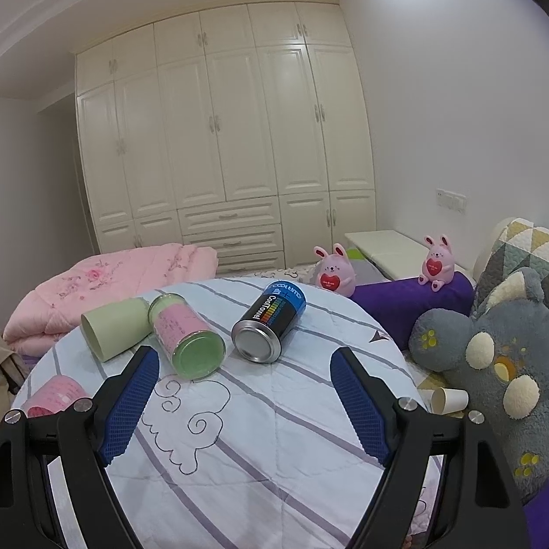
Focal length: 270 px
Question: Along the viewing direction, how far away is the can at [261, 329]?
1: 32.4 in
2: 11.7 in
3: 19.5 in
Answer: 2: 11.7 in

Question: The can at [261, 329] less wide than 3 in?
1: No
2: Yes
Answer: 2: Yes

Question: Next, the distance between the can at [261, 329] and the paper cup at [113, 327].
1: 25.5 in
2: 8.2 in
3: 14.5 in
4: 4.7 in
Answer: 2: 8.2 in

